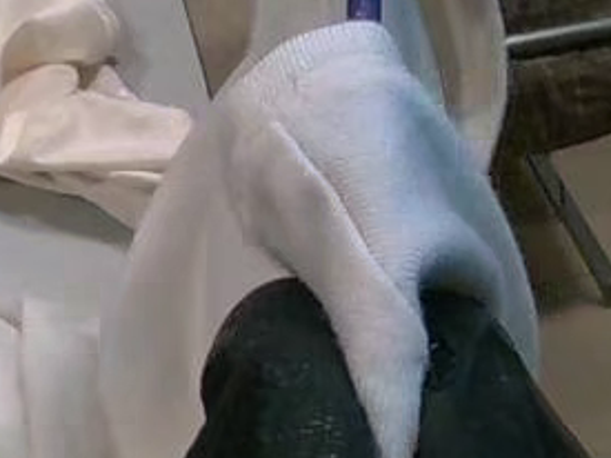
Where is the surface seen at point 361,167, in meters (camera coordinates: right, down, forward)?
(0.005, -0.005, 0.076)

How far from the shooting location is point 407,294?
70mm

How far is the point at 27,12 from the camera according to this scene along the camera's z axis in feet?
1.649

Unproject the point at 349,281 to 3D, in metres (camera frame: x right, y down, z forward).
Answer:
(0.003, 0.004, 0.070)

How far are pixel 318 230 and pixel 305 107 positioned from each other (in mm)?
14

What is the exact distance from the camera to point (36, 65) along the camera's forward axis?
0.461 metres

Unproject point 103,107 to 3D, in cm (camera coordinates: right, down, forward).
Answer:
(-9.2, -5.5, 41.0)

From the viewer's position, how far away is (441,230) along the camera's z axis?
75 mm

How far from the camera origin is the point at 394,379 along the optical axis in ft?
0.216

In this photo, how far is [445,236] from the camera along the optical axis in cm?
7.5

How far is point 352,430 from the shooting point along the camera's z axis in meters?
0.062

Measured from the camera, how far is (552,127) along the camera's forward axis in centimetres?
101.0

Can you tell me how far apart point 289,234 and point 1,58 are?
16.21 inches

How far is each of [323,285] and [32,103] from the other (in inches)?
15.57

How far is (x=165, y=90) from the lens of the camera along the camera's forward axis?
487mm

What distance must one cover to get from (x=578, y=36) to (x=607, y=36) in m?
0.032
